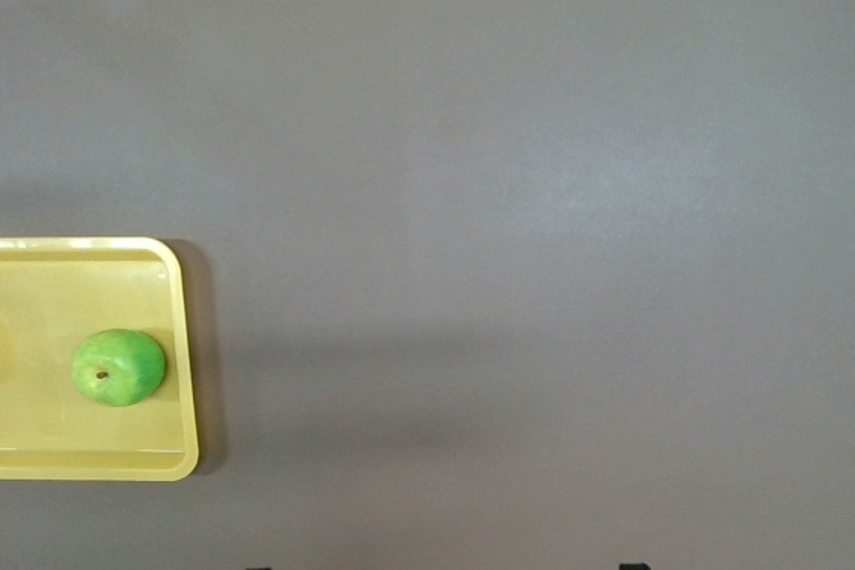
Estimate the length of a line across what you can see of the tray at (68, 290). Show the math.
True size ≈ 26.4 cm
Opposite edges: (99, 239), (99, 478)
Size in pixels = 478 − 239 = 239 px
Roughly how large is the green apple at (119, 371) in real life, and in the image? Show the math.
True size ≈ 7.9 cm
Opposite edges: (119, 329), (119, 406)
Size in pixels = 406 − 329 = 77 px
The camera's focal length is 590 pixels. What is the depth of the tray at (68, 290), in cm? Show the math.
Depth = focal length × true size ÷ size in pixels = 590 × 26.4 ÷ 239 = 65.2 cm
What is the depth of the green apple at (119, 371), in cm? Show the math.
Depth = focal length × true size ÷ size in pixels = 590 × 7.9 ÷ 77 = 60.5 cm
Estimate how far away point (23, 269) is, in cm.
62.5
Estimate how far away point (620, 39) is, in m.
0.553
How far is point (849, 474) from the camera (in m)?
0.628
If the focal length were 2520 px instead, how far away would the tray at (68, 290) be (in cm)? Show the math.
Depth = focal length × true size ÷ size in pixels = 2520 × 26.4 ÷ 239 = 278.4 cm
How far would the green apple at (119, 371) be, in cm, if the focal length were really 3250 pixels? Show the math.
Depth = focal length × true size ÷ size in pixels = 3250 × 7.9 ÷ 77 = 333.4 cm
